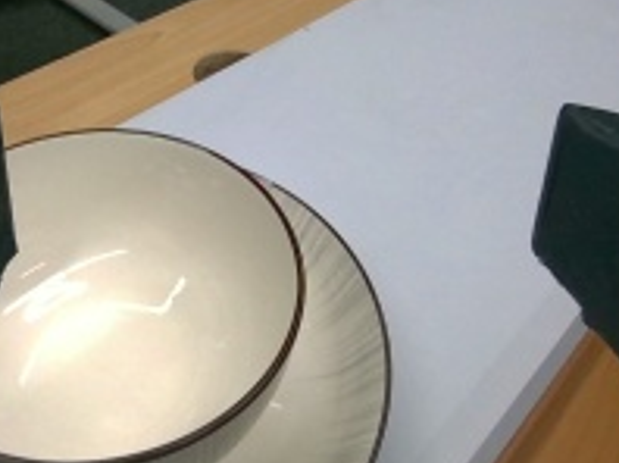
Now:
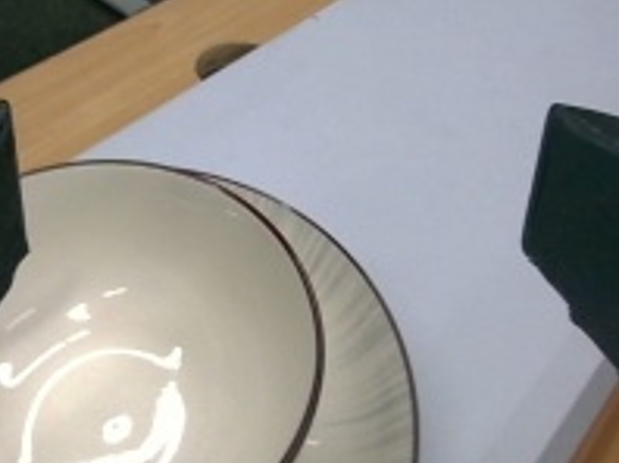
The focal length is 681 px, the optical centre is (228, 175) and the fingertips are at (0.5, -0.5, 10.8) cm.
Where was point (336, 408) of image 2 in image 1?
[318, 362]
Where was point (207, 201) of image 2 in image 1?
[202, 164]
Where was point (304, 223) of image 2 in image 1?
[292, 200]
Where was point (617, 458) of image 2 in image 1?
[576, 410]
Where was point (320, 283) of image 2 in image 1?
[306, 249]
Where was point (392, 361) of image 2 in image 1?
[369, 319]
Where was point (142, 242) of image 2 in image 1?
[139, 204]
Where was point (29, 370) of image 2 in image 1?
[35, 318]
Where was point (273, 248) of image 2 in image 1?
[261, 204]
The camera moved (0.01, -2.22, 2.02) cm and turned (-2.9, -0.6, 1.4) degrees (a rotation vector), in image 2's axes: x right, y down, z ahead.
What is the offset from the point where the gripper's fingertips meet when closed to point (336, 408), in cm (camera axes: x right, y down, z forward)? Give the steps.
Match in image 1: (318, 362)
Lens distortion: small
With the camera's turn undone = (318, 362) rotated by (2.9, 0.6, -1.4) degrees = (328, 323)
Disparity in y = 323 - 408 = -85 px
Pixels from centre = 323 - 175 = 148 px
Depth = (focal length * move down - pixels from centre * move ahead) / disparity = (681 * (-2.22) - 148 * 2.02) / (-85) = (-1511.82 - 298.96) / (-85) = -1810.78 / (-85) = 21.3 cm
Right of the camera = (x - centre x) * depth / focal length = (336 - 228) * 21.3 / 681 = 3.4 cm
Down from the camera = (y - centre y) * depth / focal length = (408 - 175) * 21.3 / 681 = 7.3 cm
Offset = (right, down, depth) - fingertips = (3.4, 7.3, 21.3) - (0.5, -0.5, 10.8) = (2.9, 7.8, 10.5) cm
Between the fingers? no
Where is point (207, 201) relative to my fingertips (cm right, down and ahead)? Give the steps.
Match in image 1: (202, 164)
Lens distortion: small
With the camera's turn undone = (202, 164) rotated by (2.9, 0.6, -1.4) degrees = (208, 130)
Disparity in y = 130 - 201 = -71 px
Pixels from centre = 130 - 175 = -45 px
Depth = (focal length * move down - pixels from centre * move ahead) / disparity = (681 * (-2.22) - (-45) * 2.02) / (-71) = (-1511.82 - (-90.9)) / (-71) = -1420.92 / (-71) = 20.0 cm
Right of the camera = (x - centre x) * depth / focal length = (207 - 228) * 20.0 / 681 = -0.6 cm
Down from the camera = (y - centre y) * depth / focal length = (201 - 175) * 20.0 / 681 = 0.8 cm
Offset = (right, down, depth) - fingertips = (-0.6, 0.8, 20.0) - (0.5, -0.5, 10.8) = (-1.1, 1.3, 9.2) cm
Between the fingers? no
